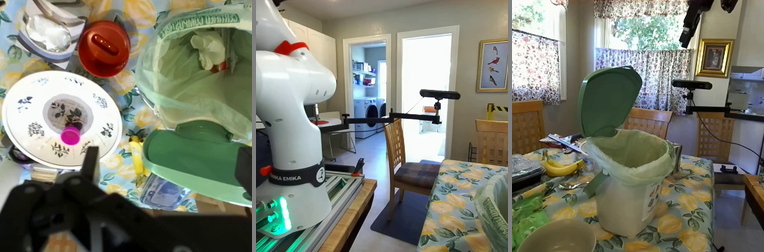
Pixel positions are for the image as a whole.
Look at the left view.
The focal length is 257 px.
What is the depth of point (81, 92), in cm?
71.4
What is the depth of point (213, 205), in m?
0.843
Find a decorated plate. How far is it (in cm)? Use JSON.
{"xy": [32, 115], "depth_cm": 76.4}
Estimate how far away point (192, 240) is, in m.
0.080
